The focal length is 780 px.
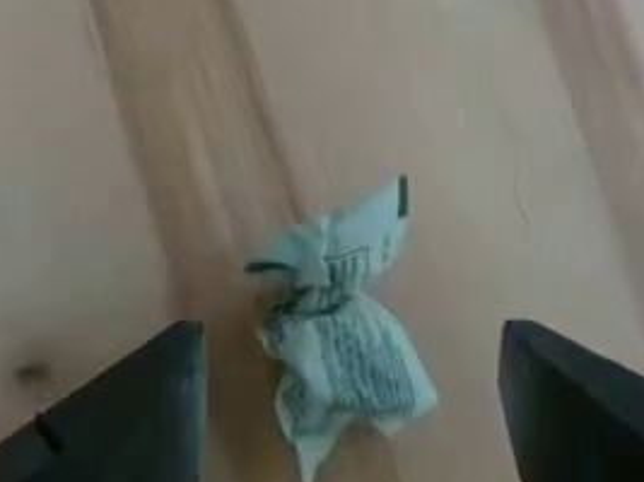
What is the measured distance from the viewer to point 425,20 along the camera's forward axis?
140 millimetres

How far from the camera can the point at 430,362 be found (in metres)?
0.129

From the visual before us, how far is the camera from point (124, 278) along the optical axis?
4.63 inches

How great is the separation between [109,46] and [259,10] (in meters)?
0.026

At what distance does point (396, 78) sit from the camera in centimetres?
13.6

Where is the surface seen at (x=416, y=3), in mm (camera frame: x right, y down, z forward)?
(17, -42, 140)

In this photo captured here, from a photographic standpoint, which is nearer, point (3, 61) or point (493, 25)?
point (3, 61)

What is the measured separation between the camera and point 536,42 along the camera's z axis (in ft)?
0.477

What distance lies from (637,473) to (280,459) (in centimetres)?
5.9

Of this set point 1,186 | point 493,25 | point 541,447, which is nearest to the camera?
point 541,447

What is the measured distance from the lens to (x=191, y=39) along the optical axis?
5.02 inches

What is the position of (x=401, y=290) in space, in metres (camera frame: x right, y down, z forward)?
(0.013, 0.008, 0.129)

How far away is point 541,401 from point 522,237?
0.048 metres

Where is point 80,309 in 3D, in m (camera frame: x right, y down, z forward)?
(-0.036, 0.010, 0.115)

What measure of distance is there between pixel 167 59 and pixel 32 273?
0.040 meters

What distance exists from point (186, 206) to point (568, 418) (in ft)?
0.211

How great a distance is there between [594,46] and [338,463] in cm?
9.0

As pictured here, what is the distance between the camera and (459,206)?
13.5cm

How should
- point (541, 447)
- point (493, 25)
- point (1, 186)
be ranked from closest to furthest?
1. point (541, 447)
2. point (1, 186)
3. point (493, 25)

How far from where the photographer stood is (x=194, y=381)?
9.4 cm

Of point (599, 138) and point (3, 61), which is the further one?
point (599, 138)

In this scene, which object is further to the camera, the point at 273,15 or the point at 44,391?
the point at 273,15

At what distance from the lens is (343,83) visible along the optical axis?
5.25 inches
